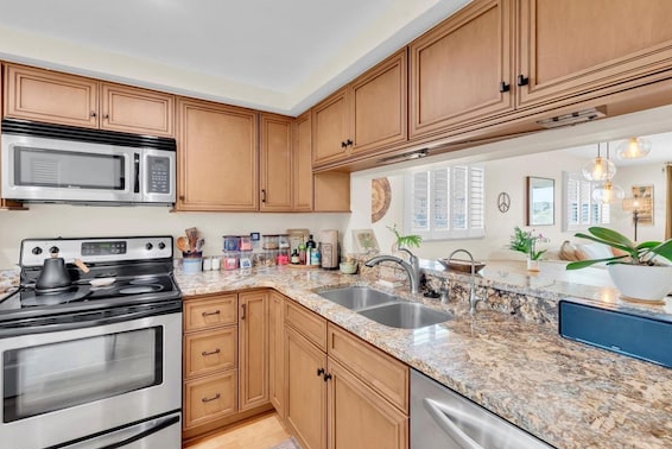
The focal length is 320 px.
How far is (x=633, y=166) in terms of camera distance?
2464 millimetres

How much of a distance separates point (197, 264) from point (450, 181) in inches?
90.6

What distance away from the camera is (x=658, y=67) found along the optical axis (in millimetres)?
800

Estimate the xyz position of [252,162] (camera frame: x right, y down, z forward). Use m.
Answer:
(-0.66, -0.49, 2.47)

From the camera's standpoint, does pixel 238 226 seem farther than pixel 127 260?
Yes

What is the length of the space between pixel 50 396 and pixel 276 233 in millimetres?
1714

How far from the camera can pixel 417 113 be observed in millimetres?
1490

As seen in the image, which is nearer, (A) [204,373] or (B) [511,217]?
(A) [204,373]

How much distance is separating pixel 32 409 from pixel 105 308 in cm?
53

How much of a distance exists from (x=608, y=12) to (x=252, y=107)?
2.13 meters

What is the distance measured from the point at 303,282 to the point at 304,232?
893 mm

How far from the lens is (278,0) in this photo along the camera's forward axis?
1452mm

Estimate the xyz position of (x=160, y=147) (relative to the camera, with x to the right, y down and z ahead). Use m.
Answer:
(-1.17, -0.52, 2.11)

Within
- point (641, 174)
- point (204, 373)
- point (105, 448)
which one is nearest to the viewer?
point (105, 448)

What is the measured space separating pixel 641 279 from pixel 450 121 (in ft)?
2.91

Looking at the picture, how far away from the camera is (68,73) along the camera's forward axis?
1.88m

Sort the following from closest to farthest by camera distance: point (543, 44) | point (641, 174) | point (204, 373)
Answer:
point (543, 44) → point (204, 373) → point (641, 174)

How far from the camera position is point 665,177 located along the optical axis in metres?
1.95

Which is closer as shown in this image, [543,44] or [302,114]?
[543,44]

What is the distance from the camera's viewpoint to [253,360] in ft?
7.00

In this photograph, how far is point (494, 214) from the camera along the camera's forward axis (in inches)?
112

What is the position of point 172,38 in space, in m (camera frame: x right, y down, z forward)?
(-0.93, -1.06, 1.77)

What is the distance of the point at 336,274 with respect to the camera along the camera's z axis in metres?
2.34
